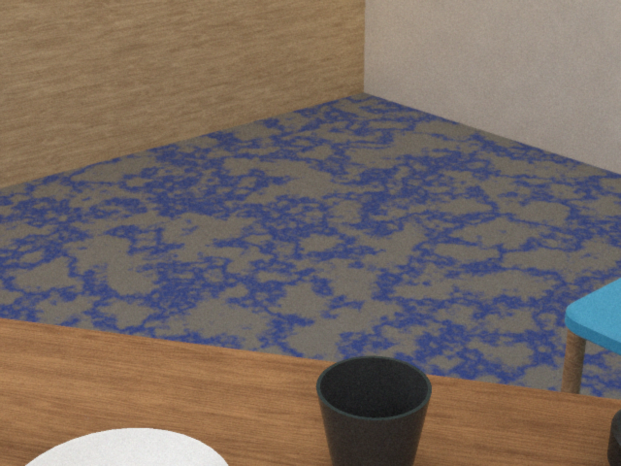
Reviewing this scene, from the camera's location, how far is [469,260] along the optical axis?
2653 mm

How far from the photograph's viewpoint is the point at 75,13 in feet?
10.230

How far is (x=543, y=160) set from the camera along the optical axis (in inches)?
130.90

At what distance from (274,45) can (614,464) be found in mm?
3048

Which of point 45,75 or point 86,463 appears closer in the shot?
point 86,463

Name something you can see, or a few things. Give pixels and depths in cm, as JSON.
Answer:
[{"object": "cup", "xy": [373, 398], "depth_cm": 79.1}]

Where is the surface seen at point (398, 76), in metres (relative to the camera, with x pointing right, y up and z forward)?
(0.338, 0.603, 3.866)

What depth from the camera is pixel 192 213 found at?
295.4 centimetres

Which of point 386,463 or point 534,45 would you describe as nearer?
point 386,463

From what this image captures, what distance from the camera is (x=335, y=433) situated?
2.402 feet

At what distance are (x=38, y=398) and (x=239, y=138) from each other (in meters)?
2.721

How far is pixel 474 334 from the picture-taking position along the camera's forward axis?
2307 millimetres

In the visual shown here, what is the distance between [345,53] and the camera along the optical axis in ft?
12.840

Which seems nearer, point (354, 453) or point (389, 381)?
point (354, 453)

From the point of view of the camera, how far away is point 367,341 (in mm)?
2283

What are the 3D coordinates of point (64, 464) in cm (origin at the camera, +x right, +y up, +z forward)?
(-18.3, -17.3, 75.0)

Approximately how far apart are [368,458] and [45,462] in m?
0.238

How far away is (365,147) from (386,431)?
2.783 metres
